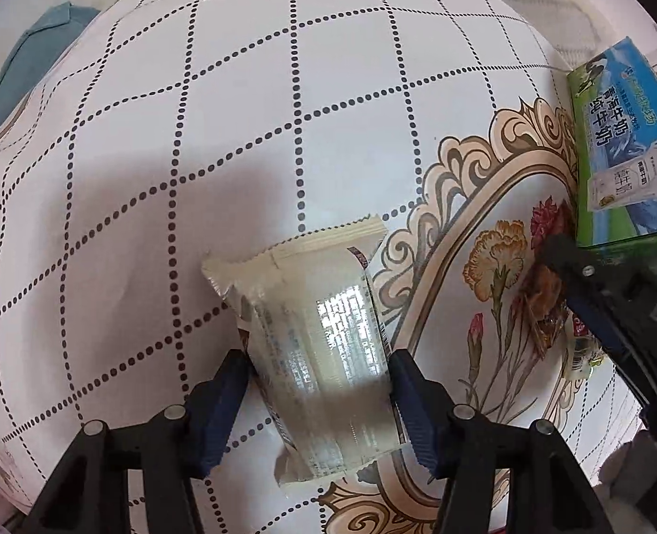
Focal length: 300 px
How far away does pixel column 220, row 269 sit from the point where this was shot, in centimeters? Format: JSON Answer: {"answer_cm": 9.9}
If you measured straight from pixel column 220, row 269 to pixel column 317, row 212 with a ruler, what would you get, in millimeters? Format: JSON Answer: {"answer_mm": 43}
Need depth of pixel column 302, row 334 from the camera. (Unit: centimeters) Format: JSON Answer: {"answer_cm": 9.6}
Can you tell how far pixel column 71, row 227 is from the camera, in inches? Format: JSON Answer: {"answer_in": 3.7}
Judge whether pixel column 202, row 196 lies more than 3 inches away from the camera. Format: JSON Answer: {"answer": true}
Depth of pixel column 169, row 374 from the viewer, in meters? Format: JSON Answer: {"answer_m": 0.101}
